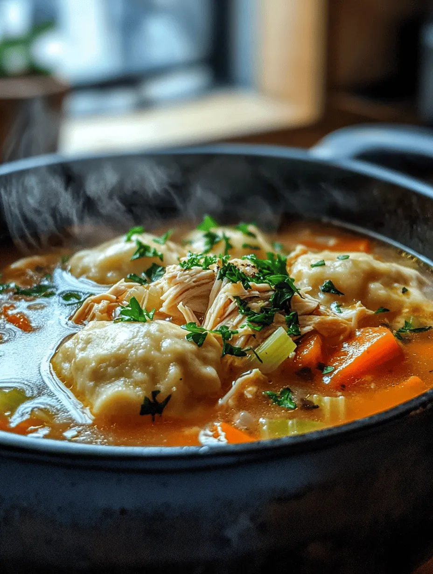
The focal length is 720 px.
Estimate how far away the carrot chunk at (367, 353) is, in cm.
25.5
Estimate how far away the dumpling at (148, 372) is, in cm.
23.4
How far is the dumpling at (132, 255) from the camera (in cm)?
31.2
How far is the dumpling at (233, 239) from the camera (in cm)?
33.0
